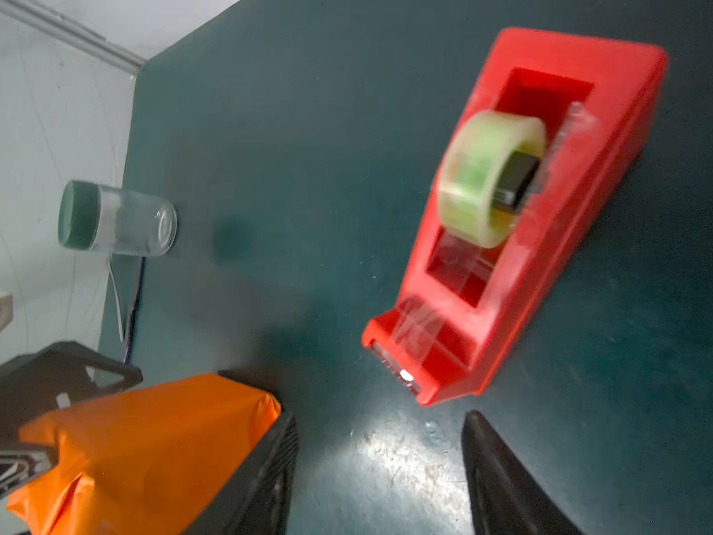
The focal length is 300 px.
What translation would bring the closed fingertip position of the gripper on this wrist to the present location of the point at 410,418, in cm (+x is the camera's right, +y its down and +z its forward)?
(3.3, 4.8, 11.1)

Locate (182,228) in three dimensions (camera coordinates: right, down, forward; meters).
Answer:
(-0.256, -0.054, 0.455)

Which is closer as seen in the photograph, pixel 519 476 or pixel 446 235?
pixel 519 476

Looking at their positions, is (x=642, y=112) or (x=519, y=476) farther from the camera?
(x=642, y=112)

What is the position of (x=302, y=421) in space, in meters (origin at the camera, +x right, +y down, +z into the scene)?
(-0.047, 0.126, 0.269)

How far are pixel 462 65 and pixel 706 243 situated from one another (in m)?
0.168

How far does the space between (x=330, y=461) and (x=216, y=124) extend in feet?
1.361

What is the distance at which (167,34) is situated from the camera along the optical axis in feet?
1.791

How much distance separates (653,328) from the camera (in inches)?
5.34

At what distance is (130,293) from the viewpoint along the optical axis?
56.1 centimetres

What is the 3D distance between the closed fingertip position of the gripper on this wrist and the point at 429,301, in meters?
0.068

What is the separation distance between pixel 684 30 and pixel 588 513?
226 millimetres

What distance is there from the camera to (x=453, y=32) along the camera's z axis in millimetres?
214

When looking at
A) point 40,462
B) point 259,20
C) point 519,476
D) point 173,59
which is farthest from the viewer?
point 173,59

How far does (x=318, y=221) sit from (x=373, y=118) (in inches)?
3.77

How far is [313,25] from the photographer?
313 mm

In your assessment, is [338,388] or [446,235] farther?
[338,388]

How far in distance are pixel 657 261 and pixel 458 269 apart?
0.095m

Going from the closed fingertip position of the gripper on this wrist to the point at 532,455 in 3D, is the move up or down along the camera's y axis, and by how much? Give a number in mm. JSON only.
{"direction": "down", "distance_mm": 47}

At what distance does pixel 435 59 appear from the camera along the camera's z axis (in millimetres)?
221

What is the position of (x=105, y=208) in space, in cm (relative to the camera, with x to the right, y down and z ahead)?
(-32.2, -7.1, 39.8)

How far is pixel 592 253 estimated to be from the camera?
152 mm

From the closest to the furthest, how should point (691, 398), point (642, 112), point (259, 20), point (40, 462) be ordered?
point (642, 112)
point (691, 398)
point (40, 462)
point (259, 20)

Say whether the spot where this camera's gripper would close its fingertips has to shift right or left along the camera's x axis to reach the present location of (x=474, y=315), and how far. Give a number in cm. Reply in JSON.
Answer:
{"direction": "right", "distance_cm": 4.8}

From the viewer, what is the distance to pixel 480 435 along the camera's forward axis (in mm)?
81

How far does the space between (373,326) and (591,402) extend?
117 mm

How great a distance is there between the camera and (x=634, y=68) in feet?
0.306
